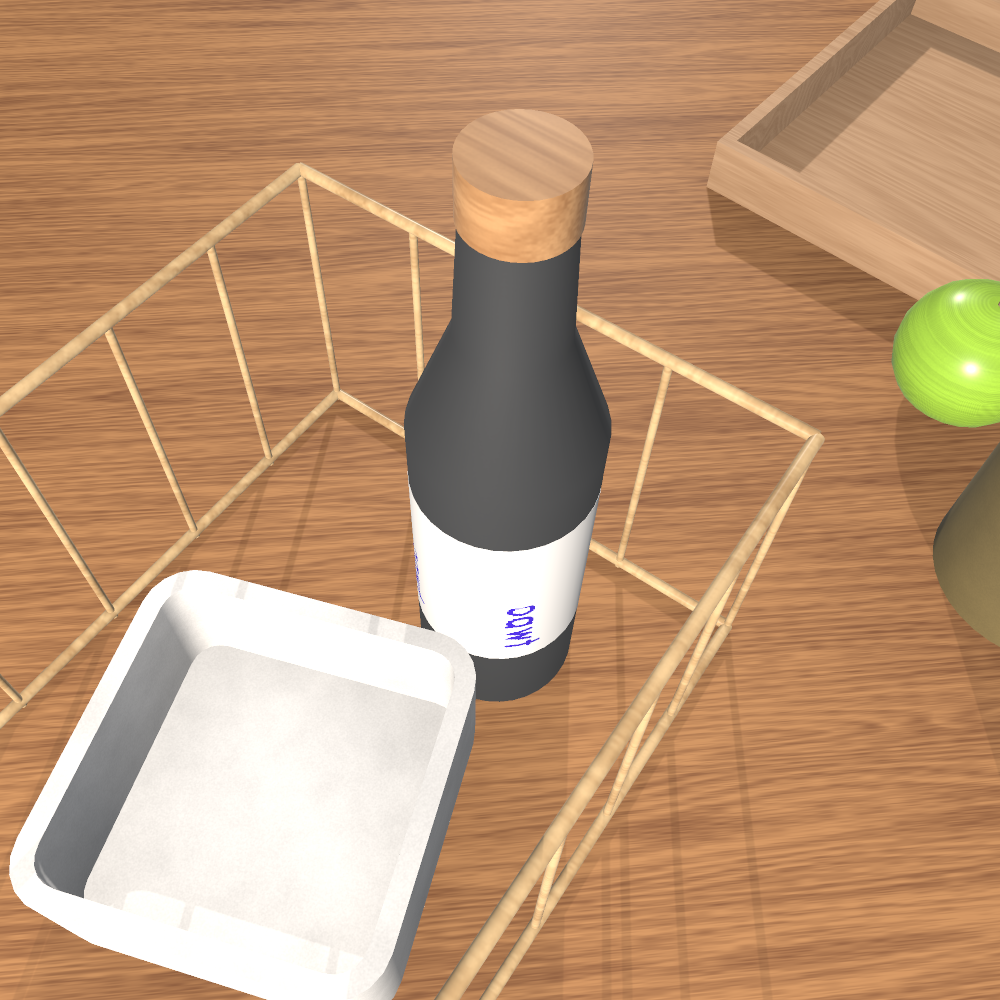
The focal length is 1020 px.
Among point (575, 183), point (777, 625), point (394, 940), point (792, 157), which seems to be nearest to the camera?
point (575, 183)

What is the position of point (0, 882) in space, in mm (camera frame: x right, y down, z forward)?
(-173, 132, 351)

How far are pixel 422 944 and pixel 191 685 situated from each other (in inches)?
5.11

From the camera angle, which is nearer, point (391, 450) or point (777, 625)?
point (777, 625)

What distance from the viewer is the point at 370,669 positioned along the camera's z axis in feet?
1.24

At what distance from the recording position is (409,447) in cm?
28.6

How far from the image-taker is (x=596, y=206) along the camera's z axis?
0.55m

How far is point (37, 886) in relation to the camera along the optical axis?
0.30 meters

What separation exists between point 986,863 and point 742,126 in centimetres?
37.7

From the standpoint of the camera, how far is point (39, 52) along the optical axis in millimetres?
610

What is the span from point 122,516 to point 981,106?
0.53 m

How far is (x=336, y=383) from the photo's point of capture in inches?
18.19

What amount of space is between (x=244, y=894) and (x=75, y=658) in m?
0.12

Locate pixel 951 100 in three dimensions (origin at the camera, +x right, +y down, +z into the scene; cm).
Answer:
(26.8, -23.7, 60.4)

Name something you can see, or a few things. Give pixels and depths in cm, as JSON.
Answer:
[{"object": "bottle", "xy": [509, 409], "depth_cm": 25.8}]

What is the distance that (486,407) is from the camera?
258 millimetres

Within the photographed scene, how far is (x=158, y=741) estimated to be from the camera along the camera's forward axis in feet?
1.24

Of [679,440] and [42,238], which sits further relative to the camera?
[42,238]
